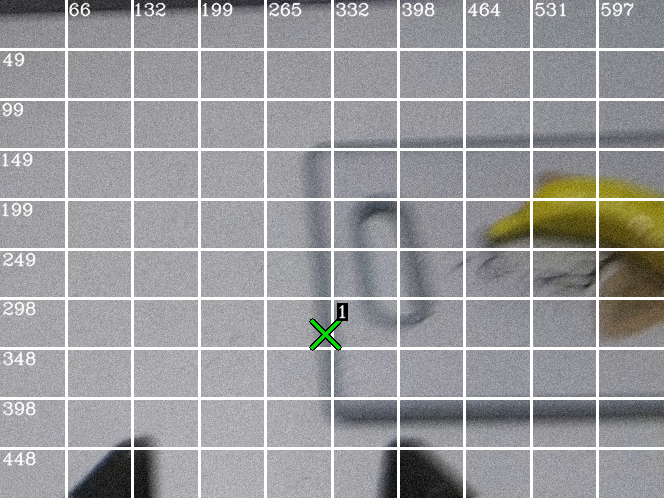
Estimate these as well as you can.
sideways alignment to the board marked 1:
Right 1.5 inches.
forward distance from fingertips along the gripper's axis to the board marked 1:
10.6 inches.
